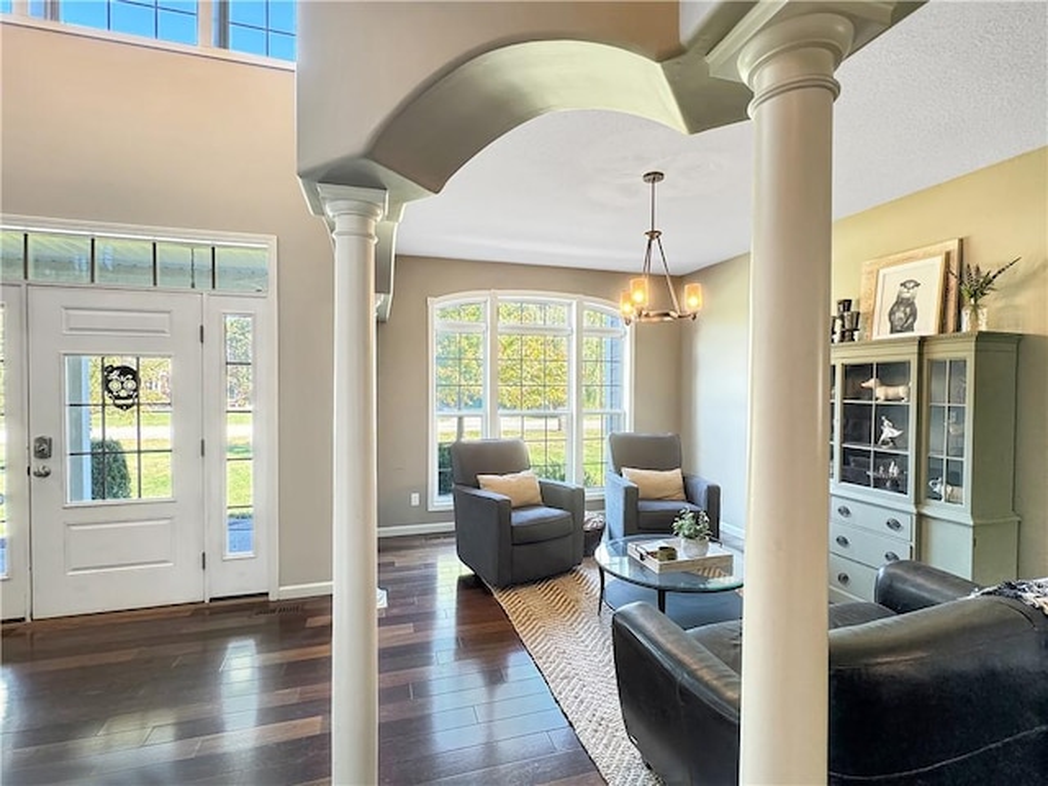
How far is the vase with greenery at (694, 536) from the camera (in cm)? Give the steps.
Edge pixels: (691, 508), (691, 558)
Physical span ≈ 31.9 cm
Apparent span = 558 - 508 = 50 px
Focal length ≈ 510 px
Distance from the camera = focal length · physical span / apparent span = 510 · 31.9 / 50 = 325.4 cm
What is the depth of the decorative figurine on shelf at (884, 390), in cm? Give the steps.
Edge pixels: (860, 385), (909, 396)
Physical span ≈ 31.8 cm
Apparent span = √((909 - 860)² + (396 - 385)²) = 50 px
Distance from the camera = focal length · physical span / apparent span = 510 · 31.8 / 50 = 324.4 cm
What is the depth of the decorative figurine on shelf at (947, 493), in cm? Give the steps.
Edge pixels: (928, 486), (963, 496)
Physical span ≈ 20.8 cm
Apparent span = √((963 - 928)² + (496 - 486)²) = 36 px
Distance from the camera = focal length · physical span / apparent span = 510 · 20.8 / 36 = 294.7 cm
